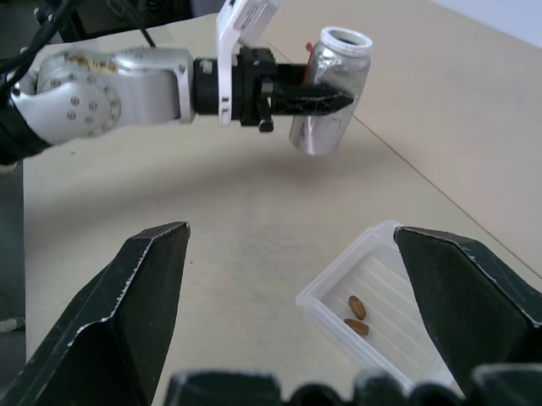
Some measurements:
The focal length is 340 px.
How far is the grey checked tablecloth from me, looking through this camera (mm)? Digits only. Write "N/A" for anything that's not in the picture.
N/A
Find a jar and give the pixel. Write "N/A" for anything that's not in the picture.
(335, 83)
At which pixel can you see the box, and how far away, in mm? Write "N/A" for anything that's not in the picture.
(338, 275), 285 mm
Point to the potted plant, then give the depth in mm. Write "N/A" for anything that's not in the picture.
N/A
